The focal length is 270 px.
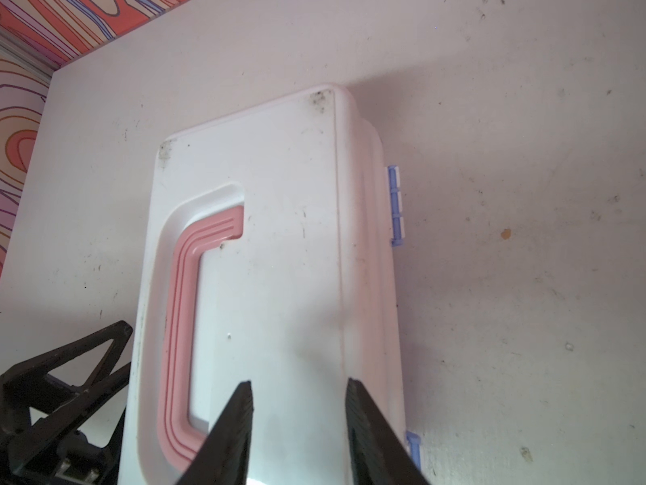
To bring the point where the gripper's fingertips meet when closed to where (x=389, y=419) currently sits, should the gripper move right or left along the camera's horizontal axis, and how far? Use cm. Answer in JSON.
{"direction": "right", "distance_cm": 4.2}

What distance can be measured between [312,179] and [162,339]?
121 millimetres

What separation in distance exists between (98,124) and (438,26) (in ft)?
1.755

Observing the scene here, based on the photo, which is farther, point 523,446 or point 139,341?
point 523,446

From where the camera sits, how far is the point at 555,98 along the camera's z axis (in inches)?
8.93

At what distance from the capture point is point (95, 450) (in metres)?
0.160

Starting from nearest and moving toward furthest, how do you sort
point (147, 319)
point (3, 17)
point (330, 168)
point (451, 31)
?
1. point (330, 168)
2. point (147, 319)
3. point (451, 31)
4. point (3, 17)

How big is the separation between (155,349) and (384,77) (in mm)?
293

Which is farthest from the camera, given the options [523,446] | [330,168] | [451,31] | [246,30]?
[246,30]

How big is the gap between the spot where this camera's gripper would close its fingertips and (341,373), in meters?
0.022

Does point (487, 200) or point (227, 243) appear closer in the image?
point (227, 243)

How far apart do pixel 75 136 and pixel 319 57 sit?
0.482 meters

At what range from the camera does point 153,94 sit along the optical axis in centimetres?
40.3

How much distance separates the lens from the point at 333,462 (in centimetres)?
10.4

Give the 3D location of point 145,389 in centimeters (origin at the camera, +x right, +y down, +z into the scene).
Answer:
(-10.0, 7.7, 14.3)

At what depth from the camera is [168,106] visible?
38.4 centimetres

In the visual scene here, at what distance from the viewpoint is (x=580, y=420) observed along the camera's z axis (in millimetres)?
186

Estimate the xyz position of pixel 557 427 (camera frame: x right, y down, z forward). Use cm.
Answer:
(14.6, 10.9, 18.8)

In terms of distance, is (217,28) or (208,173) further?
(217,28)

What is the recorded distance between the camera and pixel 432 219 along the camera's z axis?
237 millimetres

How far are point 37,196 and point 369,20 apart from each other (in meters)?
0.638

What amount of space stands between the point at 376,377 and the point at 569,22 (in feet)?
0.977

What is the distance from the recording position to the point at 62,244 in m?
0.406

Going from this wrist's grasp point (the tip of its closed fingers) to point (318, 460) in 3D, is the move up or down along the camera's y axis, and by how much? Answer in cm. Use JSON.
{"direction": "down", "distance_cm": 2.7}

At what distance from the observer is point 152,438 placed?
140 mm

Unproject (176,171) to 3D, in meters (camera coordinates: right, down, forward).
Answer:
(-0.092, -0.041, 0.160)

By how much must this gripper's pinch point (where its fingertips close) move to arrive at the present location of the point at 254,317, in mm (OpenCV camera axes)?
(-22, -17, 32)
